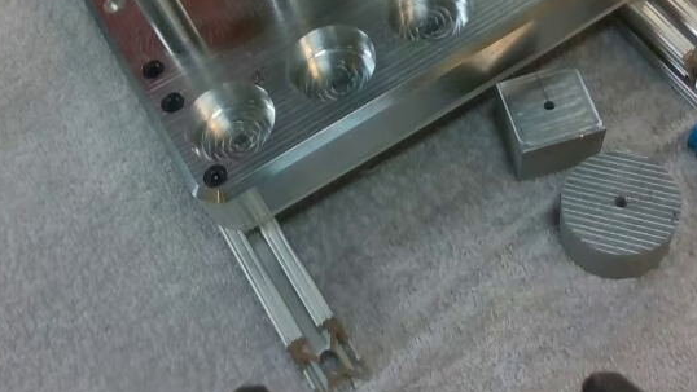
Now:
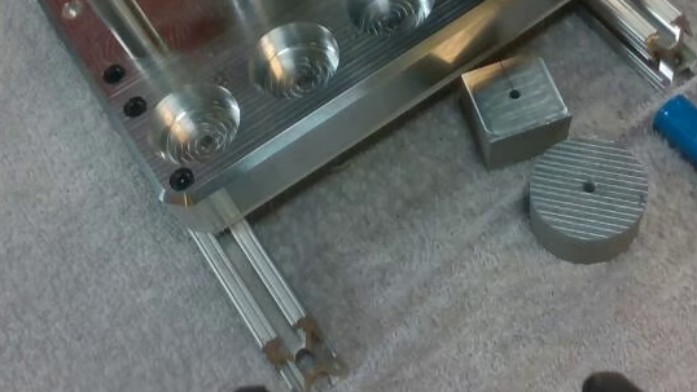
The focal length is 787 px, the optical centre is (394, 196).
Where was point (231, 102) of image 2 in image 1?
[266, 102]
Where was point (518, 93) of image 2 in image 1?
[553, 105]
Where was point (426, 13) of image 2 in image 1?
[464, 21]
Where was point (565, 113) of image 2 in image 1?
[599, 126]
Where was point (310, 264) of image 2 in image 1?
[337, 266]
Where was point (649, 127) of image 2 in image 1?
[684, 144]
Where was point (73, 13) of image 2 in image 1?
[114, 7]
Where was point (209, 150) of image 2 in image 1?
[242, 148]
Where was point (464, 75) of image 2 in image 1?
[499, 84]
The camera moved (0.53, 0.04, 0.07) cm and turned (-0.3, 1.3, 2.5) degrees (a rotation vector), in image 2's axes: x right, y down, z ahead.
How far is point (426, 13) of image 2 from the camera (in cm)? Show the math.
In image 1: (464, 21)
Lens distortion: small
Without the rotation = (464, 21) rotated by (0.3, -1.3, -2.5) degrees = (438, 14)
Parallax in x = 438 − 426 = 12 px
Pixels from centre = 438 − 394 = 44 px
Depth = (focal length × move right − pixels from centre × move ahead) / parallax = (787 × 0.53 − 44 × 0.07) / 12 = (417.11 − 3.08) / 12 = 414.03 / 12 = 34.5 cm
